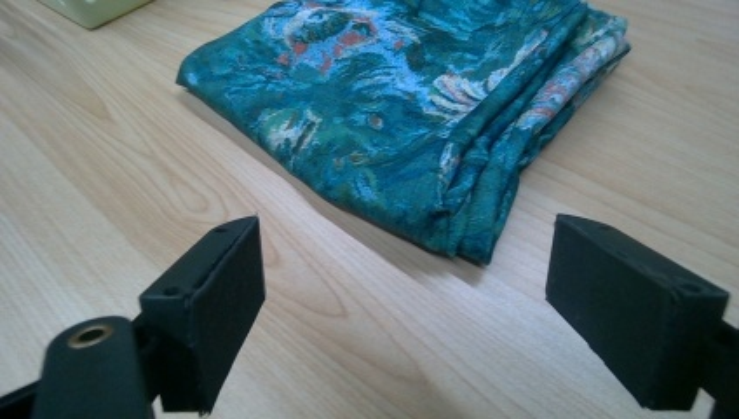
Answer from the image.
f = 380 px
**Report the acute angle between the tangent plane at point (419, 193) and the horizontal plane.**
~32 degrees

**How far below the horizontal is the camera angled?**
~56 degrees

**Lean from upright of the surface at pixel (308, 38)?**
~55 degrees

